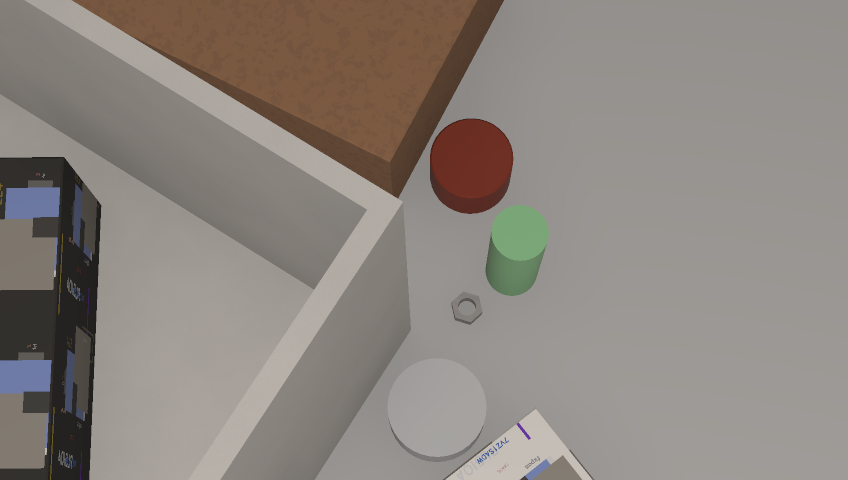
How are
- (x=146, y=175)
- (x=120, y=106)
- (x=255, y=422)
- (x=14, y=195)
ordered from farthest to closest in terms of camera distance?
(x=146, y=175) → (x=14, y=195) → (x=120, y=106) → (x=255, y=422)

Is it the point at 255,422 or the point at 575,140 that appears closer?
the point at 255,422

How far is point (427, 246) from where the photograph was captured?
72.0 centimetres

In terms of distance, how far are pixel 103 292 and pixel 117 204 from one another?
4.2 cm

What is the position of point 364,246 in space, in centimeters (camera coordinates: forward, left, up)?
(49.3, 1.9, -0.2)

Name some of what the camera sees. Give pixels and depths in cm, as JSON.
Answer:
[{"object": "cylinder", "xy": [470, 165], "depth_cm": 69.9}]

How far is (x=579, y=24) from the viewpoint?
747mm

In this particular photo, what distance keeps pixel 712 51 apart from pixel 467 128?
13.2 cm

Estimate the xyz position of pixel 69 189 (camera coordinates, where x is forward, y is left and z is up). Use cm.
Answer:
(65.7, 15.1, 2.2)

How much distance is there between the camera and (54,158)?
2.122 ft

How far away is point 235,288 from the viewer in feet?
2.34

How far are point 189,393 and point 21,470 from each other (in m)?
0.10

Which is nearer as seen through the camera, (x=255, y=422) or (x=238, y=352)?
(x=255, y=422)

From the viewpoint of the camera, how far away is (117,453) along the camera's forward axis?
27.32 inches

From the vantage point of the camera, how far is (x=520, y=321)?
711 mm

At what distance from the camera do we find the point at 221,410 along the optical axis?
699 millimetres

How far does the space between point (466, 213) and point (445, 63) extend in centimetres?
8.3

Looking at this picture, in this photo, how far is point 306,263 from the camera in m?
0.66
